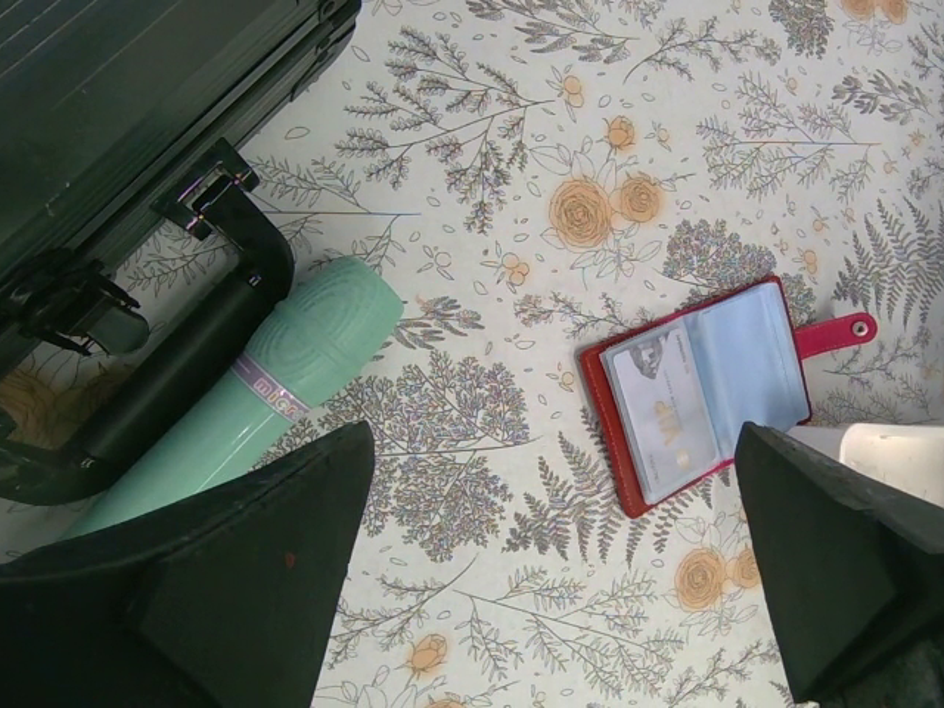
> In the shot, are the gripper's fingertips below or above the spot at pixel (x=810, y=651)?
above
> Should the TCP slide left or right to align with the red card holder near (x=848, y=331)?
right
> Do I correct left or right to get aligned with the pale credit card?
right
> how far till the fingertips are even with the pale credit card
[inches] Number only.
5.9
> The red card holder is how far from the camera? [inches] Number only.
16.8
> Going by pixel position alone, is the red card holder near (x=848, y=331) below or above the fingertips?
above
